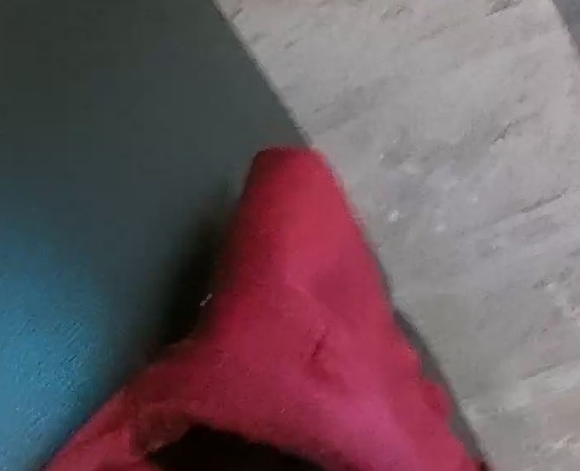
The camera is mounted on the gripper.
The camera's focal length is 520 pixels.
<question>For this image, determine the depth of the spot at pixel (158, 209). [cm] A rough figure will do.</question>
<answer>21</answer>
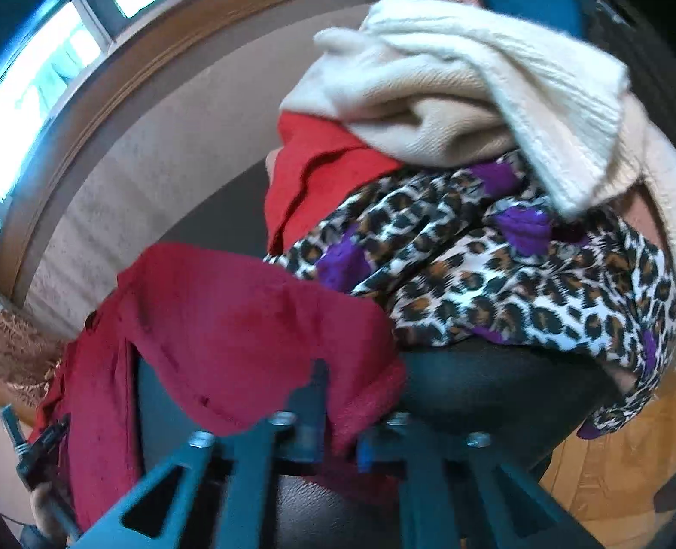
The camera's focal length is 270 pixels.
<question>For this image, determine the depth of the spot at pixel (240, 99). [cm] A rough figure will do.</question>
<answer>41</answer>
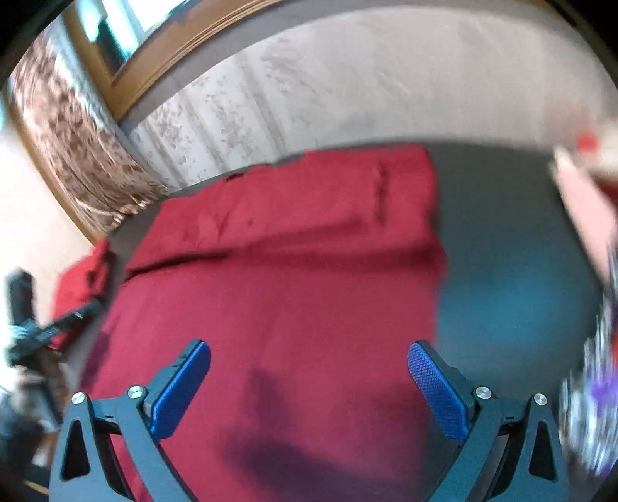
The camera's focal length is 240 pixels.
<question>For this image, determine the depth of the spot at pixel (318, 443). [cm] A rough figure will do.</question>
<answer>11</answer>
